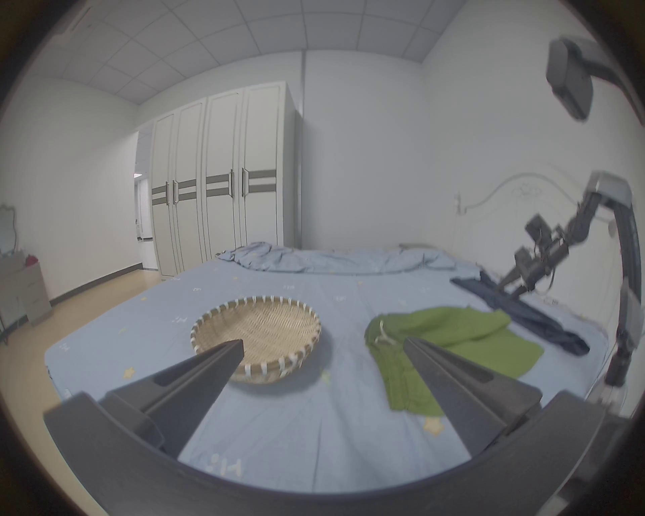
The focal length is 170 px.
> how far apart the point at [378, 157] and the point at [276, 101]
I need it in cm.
~117.4 cm
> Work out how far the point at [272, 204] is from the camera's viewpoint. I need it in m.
~1.360 m
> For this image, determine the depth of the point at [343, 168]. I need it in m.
~1.750 m
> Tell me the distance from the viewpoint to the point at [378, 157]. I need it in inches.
~67.3 in
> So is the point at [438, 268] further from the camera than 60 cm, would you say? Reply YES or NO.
YES
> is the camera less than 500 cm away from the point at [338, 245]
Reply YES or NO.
YES
